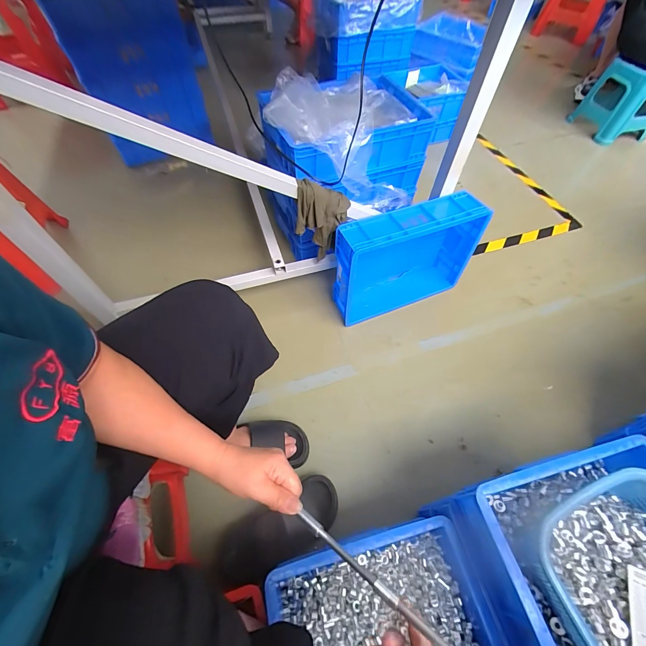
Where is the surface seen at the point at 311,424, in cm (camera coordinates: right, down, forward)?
(-3.0, 26.0, 80.1)

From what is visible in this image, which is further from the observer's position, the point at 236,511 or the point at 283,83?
the point at 283,83

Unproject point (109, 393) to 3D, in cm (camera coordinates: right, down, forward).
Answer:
(-23.3, 7.7, 34.1)

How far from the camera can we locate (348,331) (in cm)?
93.5

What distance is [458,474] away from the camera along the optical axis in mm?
741

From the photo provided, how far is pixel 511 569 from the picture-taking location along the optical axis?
15.66 inches

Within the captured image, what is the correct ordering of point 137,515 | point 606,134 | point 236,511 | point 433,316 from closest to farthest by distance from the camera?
1. point 137,515
2. point 236,511
3. point 433,316
4. point 606,134

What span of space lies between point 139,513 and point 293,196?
650 mm

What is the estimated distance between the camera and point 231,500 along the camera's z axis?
0.678 meters

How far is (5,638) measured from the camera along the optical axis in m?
0.182

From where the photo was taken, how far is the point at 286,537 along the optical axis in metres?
0.618

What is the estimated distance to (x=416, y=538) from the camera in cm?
51.8

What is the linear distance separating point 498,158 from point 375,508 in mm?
1489

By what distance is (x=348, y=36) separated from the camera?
4.091ft

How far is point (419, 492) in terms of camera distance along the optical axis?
0.722 m

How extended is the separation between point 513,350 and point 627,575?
604 mm

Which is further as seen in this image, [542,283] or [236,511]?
[542,283]

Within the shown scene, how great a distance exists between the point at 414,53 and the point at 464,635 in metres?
2.113

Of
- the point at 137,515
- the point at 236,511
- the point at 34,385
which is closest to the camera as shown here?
the point at 34,385

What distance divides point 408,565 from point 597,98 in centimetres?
216.2

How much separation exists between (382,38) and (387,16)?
0.092 metres

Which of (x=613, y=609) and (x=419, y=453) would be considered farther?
(x=419, y=453)

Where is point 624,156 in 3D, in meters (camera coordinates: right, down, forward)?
(1.455, -0.804, 1.509)
